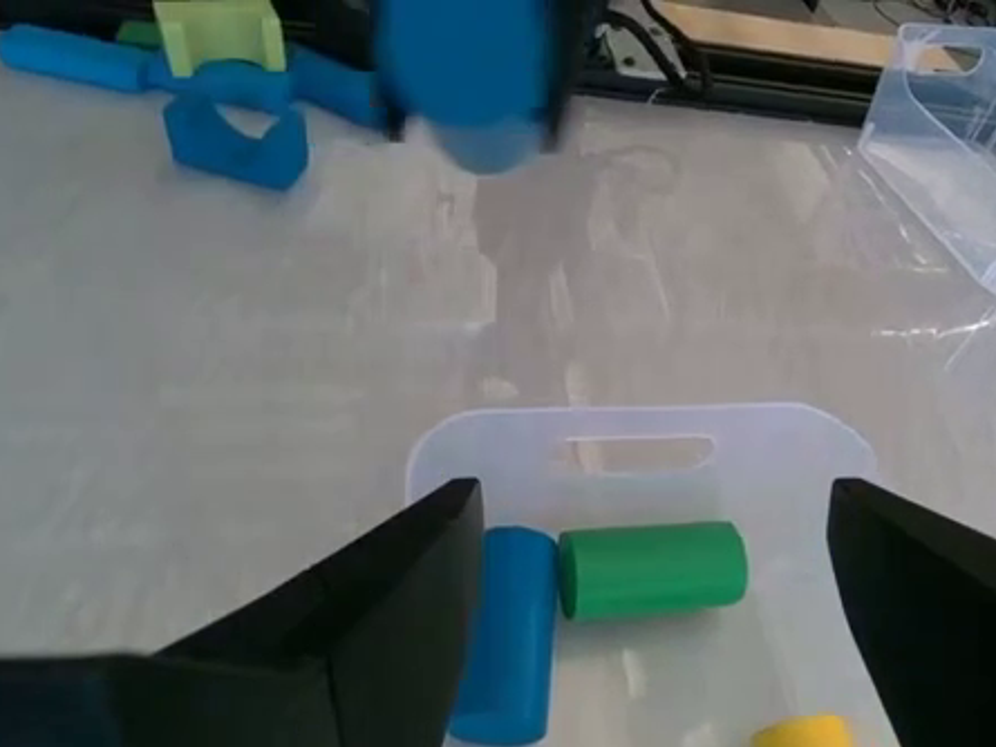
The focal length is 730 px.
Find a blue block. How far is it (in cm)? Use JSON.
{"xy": [506, 638], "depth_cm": 21.4}
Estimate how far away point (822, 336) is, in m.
0.38
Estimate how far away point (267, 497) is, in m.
0.26
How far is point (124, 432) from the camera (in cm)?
26.9
